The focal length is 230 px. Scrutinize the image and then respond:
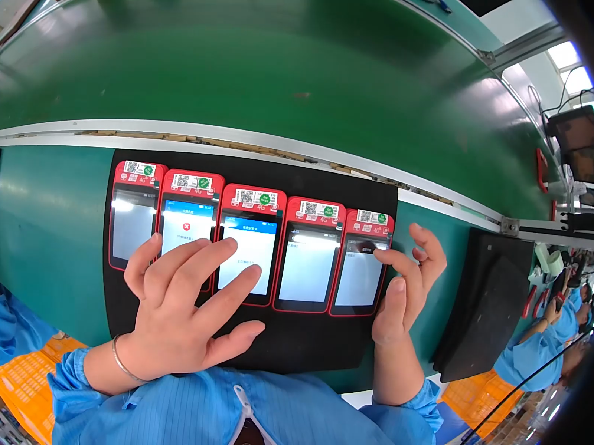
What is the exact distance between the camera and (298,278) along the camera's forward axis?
226 millimetres

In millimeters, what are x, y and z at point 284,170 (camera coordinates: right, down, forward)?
(-12, -54, 235)

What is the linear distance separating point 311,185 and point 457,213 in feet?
0.838

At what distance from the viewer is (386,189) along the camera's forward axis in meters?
0.260

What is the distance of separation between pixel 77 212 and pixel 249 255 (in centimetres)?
23.6

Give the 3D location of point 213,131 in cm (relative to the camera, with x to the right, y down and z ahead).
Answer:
(-9.2, -10.2, 22.8)

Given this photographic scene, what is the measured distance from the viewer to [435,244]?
201mm

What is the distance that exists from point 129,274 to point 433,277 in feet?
0.918

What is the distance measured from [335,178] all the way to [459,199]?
0.240 meters

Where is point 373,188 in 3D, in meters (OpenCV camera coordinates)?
(0.091, -0.040, 0.257)

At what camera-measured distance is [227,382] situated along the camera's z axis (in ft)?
0.567

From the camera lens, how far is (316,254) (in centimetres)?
22.7

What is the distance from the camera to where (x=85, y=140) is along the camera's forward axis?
0.635 feet

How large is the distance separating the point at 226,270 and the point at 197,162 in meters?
0.119

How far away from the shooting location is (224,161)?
0.227m

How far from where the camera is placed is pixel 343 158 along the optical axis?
261mm

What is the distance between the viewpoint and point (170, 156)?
0.722 ft
